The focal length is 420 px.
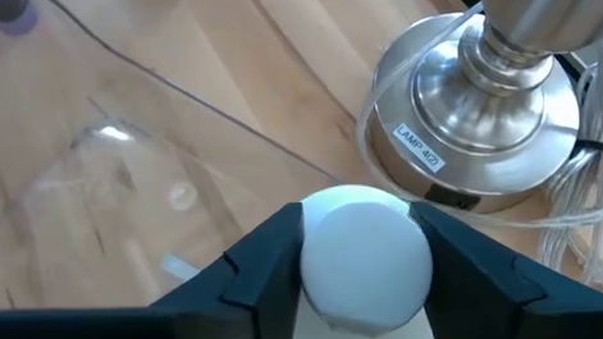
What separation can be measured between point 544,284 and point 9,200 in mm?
304

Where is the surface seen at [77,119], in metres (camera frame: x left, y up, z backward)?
(0.152, 0.034, -0.290)

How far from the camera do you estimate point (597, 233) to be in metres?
0.229

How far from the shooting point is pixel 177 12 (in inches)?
12.53

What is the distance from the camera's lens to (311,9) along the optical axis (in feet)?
1.034

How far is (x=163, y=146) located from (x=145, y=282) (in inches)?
3.40

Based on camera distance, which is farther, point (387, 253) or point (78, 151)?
point (78, 151)

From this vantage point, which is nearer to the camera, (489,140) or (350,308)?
(350,308)

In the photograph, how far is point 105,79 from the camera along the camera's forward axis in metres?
0.300

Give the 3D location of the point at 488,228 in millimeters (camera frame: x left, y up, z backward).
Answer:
(-115, -36, -250)

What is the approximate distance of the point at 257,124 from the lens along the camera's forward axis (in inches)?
11.17

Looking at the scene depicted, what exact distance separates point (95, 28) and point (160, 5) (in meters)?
0.051

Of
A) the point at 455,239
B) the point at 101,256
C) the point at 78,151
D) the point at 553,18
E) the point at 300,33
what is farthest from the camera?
the point at 300,33

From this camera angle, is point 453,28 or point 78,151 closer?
point 453,28

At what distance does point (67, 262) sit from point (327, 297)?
0.227 m

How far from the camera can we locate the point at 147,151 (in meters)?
0.280

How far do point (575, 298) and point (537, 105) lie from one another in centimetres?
20.2

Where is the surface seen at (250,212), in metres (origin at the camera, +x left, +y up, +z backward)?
(0.031, -0.027, -0.263)

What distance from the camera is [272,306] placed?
2.73 inches

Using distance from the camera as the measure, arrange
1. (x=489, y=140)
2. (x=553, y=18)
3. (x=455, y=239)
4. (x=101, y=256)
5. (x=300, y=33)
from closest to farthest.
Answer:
(x=455, y=239)
(x=553, y=18)
(x=489, y=140)
(x=101, y=256)
(x=300, y=33)

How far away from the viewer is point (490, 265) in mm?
71

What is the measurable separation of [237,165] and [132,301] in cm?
10.0

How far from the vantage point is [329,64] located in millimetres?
298
